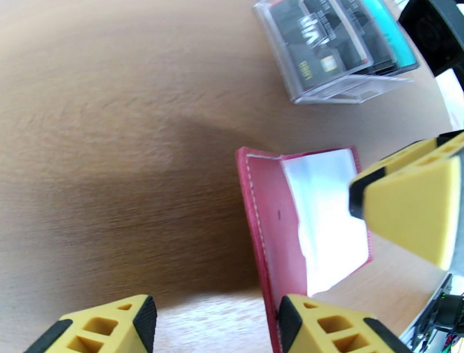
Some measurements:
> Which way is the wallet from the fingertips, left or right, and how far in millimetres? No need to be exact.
right by 53
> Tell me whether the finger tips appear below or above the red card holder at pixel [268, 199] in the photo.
below
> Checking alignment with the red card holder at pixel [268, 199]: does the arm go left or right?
right
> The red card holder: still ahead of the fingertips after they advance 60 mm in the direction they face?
no
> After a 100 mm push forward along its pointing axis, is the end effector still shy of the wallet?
no
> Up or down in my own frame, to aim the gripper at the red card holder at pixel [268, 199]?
up
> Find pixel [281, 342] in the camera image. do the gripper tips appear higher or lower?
higher
